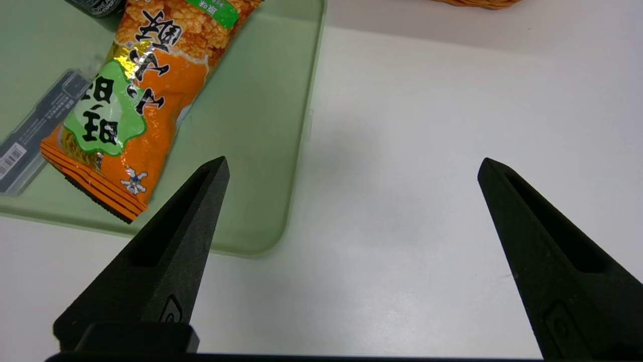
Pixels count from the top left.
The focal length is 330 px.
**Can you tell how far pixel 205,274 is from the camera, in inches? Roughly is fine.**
Approximately 11 inches.

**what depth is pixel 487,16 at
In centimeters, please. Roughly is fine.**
Close to 31 centimeters.

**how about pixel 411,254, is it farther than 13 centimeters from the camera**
yes

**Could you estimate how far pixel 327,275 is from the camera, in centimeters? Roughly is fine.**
Close to 28 centimeters.

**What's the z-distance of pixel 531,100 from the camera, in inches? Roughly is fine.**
Depth: 12 inches.

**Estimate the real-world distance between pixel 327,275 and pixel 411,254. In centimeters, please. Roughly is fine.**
It's about 8 centimeters.

